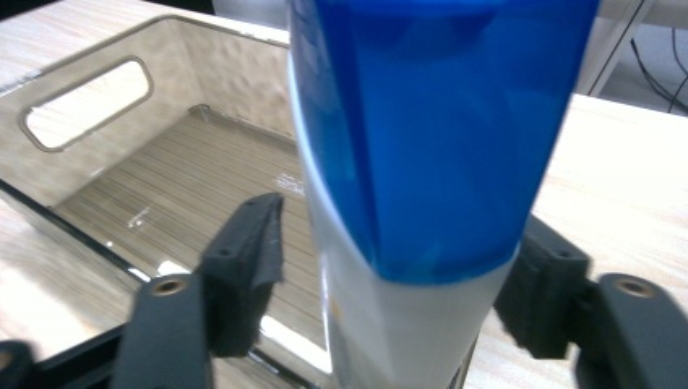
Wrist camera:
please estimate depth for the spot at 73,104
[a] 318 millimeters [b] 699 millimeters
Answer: a
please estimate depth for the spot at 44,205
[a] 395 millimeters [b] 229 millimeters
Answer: b
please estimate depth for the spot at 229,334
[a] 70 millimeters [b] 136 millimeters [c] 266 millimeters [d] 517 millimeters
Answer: a
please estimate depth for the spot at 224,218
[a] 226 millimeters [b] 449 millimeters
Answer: a
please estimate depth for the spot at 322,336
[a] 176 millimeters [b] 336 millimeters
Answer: a
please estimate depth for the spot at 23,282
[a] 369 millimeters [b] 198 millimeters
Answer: b
